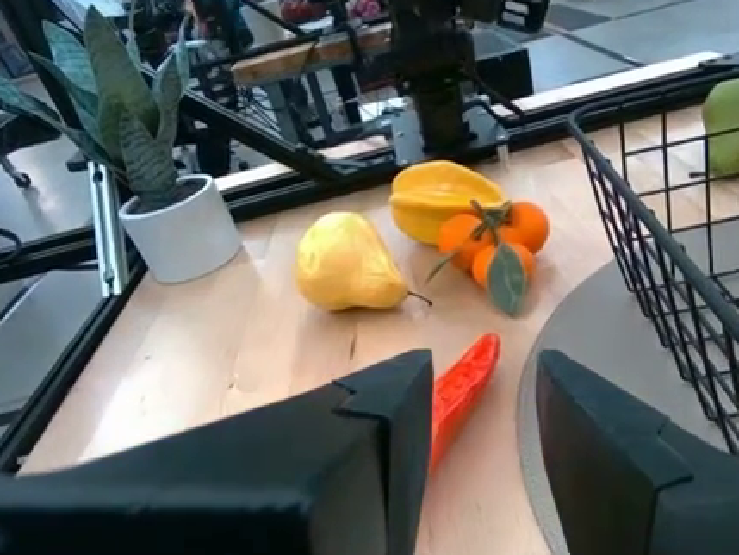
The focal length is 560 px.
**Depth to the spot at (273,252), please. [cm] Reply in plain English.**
The camera is separated from the spot at (273,252) by 56.1 centimeters.

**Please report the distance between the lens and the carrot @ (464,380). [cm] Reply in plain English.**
The z-distance from the camera to the carrot @ (464,380) is 29.4 centimeters.

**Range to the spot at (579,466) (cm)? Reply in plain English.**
The distance between the lens and the spot at (579,466) is 7.5 centimeters.

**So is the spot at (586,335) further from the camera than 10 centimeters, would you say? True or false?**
true

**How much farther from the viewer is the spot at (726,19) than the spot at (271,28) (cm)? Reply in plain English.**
The range offset of the spot at (726,19) beyond the spot at (271,28) is 150.0 centimeters.

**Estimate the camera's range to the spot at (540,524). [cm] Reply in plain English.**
The spot at (540,524) sits 23.5 centimeters from the camera.

